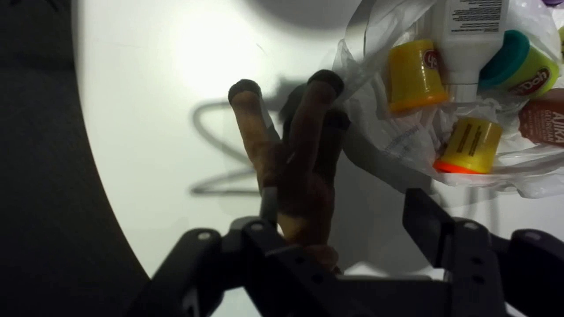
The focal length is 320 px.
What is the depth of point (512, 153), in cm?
32.3
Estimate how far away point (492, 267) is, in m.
0.091
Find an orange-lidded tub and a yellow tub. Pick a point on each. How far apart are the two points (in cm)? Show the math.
Orange-lidded tub: at (471, 143), depth ≈ 30.4 cm
Yellow tub: at (414, 75), depth ≈ 28.3 cm
Difference in the image plane ≈ 8.5 cm
Depth difference = 30.4 - 28.3 = 2.1 cm
Total distance = √(difference in the image plane² + depth difference²) = √(8.5² + 2.1²) = 8.8 cm
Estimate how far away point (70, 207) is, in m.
1.158
